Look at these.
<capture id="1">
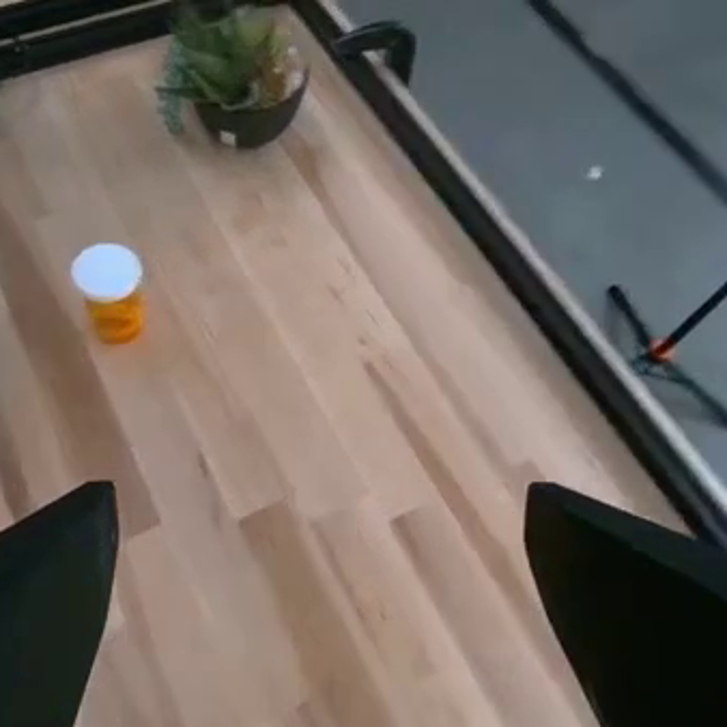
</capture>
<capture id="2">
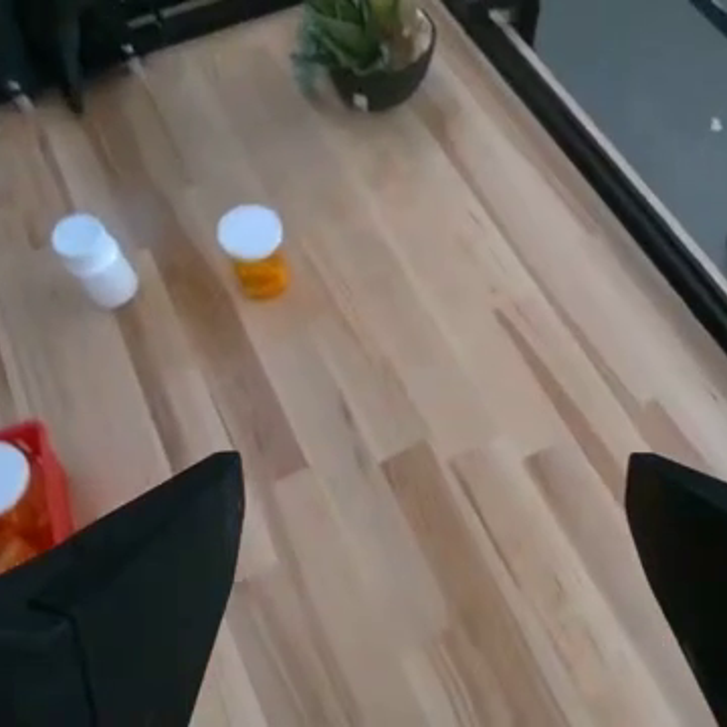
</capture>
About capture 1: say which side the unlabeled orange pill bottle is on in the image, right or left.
left
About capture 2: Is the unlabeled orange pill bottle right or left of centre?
left
